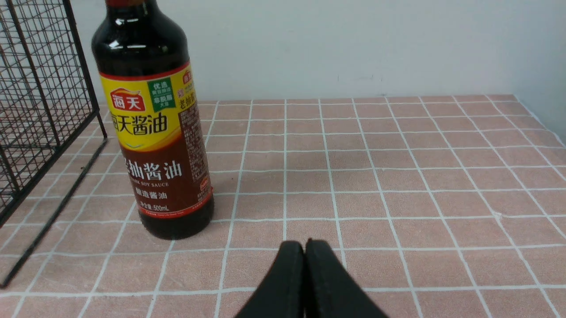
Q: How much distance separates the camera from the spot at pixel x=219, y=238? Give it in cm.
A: About 39.4 centimeters.
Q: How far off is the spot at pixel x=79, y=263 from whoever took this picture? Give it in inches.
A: About 14.6 inches.
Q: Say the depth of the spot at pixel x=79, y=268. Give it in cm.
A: About 36.5 centimeters.
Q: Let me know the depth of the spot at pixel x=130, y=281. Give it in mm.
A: About 354 millimeters.
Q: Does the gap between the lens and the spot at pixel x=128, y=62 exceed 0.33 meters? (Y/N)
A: N.
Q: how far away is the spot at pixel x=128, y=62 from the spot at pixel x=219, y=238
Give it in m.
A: About 0.194 meters.
